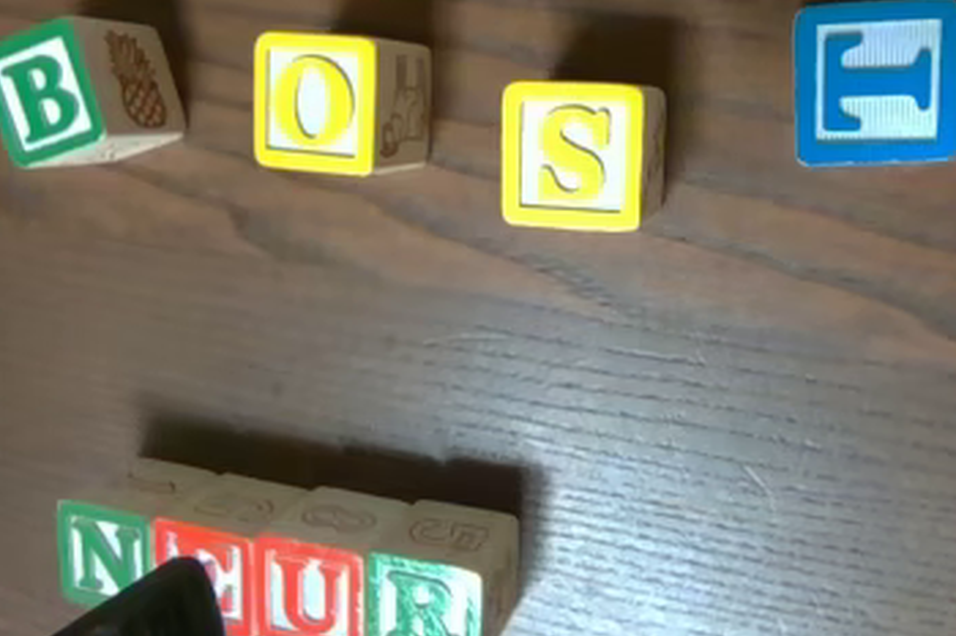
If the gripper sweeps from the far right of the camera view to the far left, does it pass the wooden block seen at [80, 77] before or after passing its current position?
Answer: After.
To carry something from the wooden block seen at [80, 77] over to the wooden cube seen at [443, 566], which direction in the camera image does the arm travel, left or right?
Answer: Right.
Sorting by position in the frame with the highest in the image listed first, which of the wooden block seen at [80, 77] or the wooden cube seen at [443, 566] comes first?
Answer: The wooden block.
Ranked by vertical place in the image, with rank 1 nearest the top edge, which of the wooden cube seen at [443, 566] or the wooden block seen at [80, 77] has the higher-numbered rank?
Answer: The wooden cube.
